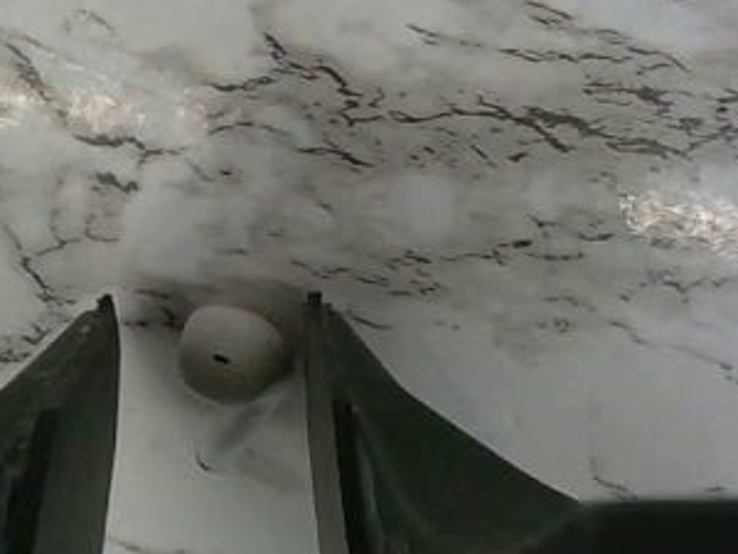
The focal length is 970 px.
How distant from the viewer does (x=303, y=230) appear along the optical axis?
146 millimetres

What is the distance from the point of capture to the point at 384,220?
0.474ft

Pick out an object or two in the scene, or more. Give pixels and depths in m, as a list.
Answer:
- pale earbud (232, 350): 0.152 m
- marble table (564, 57): 0.132 m

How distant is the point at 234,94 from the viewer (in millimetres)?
138

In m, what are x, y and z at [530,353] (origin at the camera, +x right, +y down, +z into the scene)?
(0.024, 0.011, 0.151)

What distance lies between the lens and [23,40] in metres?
0.14

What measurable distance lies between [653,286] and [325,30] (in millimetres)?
59

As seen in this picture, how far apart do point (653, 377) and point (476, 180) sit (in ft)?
0.13

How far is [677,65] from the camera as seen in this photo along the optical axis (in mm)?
131

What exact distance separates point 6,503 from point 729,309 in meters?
0.10

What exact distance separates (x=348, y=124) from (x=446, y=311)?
33mm

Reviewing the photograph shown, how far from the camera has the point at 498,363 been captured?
152 mm

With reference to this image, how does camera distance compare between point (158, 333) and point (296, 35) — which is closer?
point (296, 35)

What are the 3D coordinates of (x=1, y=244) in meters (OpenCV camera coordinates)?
(-0.060, -0.005, 0.153)

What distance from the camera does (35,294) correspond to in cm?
15.6

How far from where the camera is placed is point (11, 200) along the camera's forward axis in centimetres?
14.9

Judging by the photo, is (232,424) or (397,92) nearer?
(397,92)

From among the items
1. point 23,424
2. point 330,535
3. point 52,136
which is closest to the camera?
point 23,424
